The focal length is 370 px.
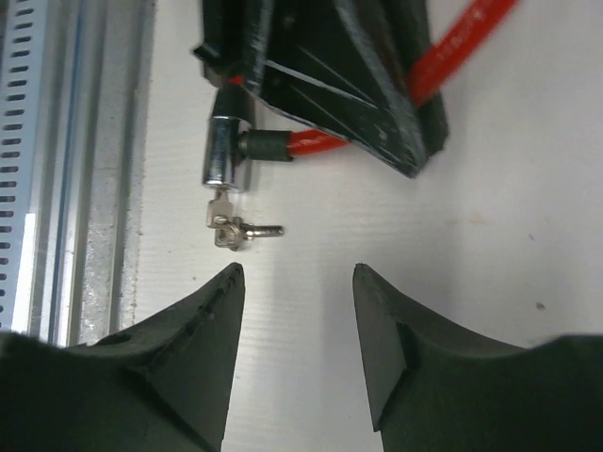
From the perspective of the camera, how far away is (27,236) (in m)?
0.251

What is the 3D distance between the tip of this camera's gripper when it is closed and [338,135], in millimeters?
63

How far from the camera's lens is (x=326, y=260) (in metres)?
0.209

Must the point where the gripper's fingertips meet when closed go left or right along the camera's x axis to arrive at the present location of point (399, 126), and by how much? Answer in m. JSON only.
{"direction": "right", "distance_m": 0.039}

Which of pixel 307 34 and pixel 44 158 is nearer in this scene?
pixel 307 34

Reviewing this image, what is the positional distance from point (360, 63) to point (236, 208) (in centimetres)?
11.8

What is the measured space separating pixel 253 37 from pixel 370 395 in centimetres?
13.0

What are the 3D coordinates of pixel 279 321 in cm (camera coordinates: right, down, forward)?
(-1.4, 5.3, 21.0)

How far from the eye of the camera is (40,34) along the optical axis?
0.267 m

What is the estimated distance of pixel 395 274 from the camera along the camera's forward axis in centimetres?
20.0

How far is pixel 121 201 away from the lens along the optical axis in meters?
0.241

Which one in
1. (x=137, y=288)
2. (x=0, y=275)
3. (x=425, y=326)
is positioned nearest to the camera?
(x=425, y=326)

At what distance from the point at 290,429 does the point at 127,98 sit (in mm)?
235

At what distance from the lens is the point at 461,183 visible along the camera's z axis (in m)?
0.198

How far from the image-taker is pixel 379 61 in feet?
0.411

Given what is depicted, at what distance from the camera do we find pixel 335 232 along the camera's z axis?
20.9 cm

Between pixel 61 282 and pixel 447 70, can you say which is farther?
pixel 61 282

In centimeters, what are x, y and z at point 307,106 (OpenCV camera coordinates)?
(0.2, -5.4, 16.2)

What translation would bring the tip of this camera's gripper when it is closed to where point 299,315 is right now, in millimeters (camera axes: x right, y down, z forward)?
(-1, 32, 59)

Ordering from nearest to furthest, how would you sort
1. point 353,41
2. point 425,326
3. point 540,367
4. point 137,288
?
1. point 540,367
2. point 425,326
3. point 353,41
4. point 137,288

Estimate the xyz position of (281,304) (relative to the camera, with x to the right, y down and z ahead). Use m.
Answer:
(-0.012, 0.044, 0.211)

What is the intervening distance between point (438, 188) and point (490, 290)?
0.197 ft

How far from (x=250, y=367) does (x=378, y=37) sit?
179mm

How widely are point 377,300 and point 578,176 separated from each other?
0.156m

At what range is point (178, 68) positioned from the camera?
23.9cm

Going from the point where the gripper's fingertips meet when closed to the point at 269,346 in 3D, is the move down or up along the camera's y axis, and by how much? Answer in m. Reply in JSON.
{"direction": "down", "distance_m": 0.050}
